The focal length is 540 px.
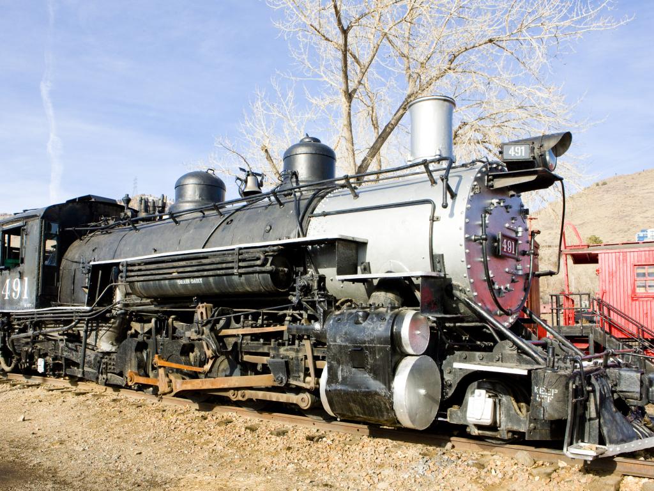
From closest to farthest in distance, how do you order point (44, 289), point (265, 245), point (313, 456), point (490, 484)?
point (490, 484), point (313, 456), point (265, 245), point (44, 289)

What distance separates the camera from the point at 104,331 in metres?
8.12

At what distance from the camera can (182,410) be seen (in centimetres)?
703

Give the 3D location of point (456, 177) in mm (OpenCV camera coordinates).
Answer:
(1288, -678, 5414)

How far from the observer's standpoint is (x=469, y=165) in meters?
5.50

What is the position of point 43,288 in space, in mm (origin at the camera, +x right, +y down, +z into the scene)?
(-4848, 725, 9281)

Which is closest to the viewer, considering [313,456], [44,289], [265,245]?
[313,456]

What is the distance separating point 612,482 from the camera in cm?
407

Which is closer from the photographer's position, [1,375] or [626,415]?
[626,415]

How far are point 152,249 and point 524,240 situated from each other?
16.6ft

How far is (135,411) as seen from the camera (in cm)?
711

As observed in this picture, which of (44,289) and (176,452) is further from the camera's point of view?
(44,289)

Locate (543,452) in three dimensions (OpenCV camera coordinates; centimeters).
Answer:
(185, 177, 464)

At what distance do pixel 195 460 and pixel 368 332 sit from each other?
2.05m

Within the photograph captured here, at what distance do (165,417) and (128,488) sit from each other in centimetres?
240

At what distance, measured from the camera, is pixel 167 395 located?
6969 millimetres

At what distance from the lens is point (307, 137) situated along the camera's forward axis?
7996 mm

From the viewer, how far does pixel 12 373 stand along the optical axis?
10344 mm

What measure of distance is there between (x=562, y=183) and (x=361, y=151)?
12.9 metres

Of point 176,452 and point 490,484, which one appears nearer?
point 490,484

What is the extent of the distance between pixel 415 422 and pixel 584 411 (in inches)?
51.8

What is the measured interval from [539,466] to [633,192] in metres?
65.2

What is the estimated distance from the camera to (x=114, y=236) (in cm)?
891
